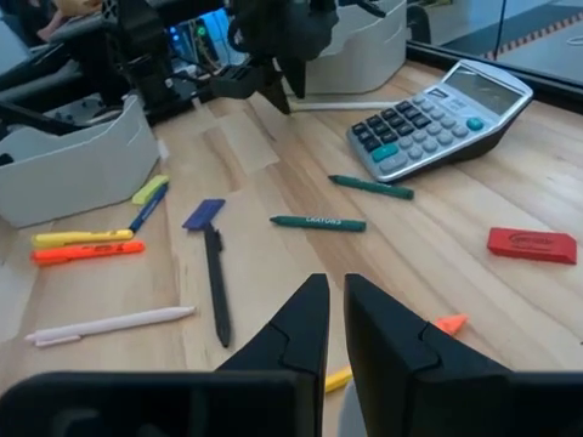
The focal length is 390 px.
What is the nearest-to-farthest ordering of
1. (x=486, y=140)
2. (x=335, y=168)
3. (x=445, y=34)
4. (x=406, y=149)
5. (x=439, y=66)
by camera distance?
(x=486, y=140) < (x=406, y=149) < (x=335, y=168) < (x=439, y=66) < (x=445, y=34)

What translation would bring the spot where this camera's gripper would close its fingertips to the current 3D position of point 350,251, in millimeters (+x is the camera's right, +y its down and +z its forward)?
(31, 6, 187)

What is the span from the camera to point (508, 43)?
292.7 centimetres

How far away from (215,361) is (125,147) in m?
0.307

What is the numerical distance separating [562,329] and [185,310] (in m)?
0.240

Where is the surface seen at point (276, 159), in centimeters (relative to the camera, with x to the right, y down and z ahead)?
(-1.7, -6.7, 44.7)

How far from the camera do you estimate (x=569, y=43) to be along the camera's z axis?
2.658m

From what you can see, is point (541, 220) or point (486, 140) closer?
point (541, 220)

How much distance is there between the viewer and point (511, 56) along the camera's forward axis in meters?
2.757

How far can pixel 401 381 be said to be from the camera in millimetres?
67

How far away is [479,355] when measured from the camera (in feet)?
0.201

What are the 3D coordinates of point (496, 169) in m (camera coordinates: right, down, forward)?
(0.172, -0.041, 0.322)

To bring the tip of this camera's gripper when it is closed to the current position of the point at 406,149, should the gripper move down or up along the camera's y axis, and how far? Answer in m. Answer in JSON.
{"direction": "up", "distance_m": 0.082}

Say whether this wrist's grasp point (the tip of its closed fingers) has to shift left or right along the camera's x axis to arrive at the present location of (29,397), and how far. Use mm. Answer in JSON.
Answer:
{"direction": "left", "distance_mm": 37}

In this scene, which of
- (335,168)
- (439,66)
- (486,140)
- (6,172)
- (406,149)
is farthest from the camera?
(439,66)

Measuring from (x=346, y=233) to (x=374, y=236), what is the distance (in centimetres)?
2.3

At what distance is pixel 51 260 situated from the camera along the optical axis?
1.313ft

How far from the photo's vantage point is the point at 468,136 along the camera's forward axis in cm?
33.0

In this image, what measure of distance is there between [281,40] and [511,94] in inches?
9.59

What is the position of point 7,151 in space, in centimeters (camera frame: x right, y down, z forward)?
(-38.0, -9.1, 53.6)

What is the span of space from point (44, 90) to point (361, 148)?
923mm

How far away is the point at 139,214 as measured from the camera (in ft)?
1.392

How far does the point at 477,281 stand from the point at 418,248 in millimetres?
48

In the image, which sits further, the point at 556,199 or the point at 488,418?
the point at 556,199

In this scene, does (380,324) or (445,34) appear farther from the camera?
(445,34)

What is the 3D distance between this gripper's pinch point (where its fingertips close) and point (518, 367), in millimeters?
144

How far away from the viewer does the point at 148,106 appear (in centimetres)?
66.5
